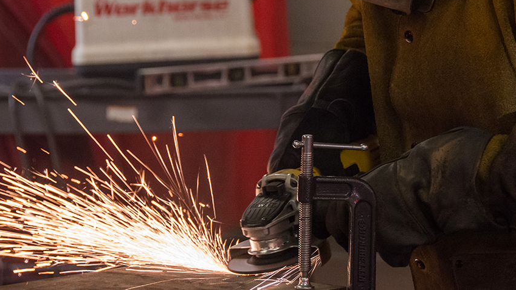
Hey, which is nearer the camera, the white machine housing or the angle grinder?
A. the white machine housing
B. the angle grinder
B
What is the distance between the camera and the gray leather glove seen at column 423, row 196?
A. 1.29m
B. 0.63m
A
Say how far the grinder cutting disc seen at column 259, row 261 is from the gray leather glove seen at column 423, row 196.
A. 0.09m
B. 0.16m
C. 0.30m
C
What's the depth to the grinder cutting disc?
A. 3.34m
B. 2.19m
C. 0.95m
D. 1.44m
D
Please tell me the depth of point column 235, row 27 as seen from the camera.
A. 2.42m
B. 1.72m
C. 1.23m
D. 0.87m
A
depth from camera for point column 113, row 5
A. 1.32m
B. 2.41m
B
